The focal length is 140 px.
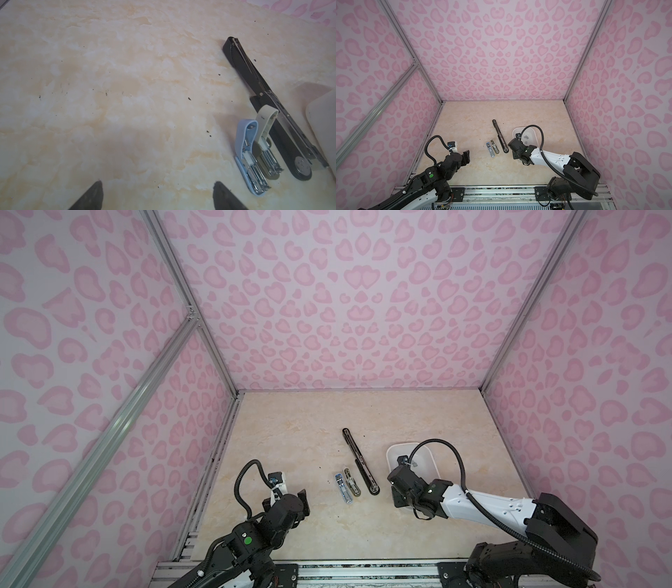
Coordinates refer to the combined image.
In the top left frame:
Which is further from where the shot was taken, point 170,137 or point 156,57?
point 156,57

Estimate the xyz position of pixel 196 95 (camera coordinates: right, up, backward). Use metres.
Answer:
(0.052, 0.016, -0.273)

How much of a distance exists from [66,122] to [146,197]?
0.150 metres

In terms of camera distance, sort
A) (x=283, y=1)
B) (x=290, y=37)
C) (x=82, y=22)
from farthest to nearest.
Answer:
1. (x=283, y=1)
2. (x=290, y=37)
3. (x=82, y=22)

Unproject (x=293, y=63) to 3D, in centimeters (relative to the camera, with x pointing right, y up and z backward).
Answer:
(32.9, 10.2, -40.3)

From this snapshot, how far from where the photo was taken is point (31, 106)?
18.8cm

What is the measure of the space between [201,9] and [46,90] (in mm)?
420

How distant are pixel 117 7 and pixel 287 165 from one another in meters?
0.459

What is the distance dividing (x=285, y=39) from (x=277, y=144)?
345 millimetres

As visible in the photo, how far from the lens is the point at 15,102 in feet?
0.605

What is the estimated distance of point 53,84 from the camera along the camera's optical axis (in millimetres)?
210

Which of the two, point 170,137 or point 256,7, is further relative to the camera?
point 256,7

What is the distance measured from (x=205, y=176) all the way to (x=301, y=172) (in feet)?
0.551

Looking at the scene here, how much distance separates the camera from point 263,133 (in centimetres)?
23.9

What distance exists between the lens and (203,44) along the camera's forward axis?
0.348 metres

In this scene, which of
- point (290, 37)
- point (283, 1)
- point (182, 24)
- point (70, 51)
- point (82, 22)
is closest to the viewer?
point (70, 51)

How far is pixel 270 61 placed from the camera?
1.255 ft

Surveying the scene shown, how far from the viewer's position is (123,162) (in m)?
0.189

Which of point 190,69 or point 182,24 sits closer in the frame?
point 190,69

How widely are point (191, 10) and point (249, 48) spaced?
0.600ft

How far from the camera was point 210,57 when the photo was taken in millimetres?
334

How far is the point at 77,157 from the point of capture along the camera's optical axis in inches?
6.92

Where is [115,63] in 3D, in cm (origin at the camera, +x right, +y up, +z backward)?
(-10.0, 7.2, -25.9)
